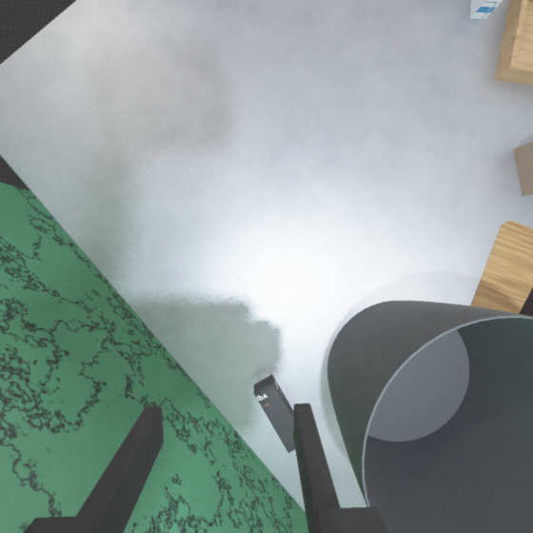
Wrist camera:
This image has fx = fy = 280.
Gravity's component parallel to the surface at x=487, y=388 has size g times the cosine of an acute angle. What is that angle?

7 deg

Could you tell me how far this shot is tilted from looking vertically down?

2 deg

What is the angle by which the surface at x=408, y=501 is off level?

85 deg

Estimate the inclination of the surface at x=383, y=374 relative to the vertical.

1 deg

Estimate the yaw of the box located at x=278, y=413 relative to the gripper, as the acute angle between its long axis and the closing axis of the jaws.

61 deg

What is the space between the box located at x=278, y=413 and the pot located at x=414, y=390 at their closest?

4.2 cm

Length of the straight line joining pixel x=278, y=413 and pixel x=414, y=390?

15.4 cm

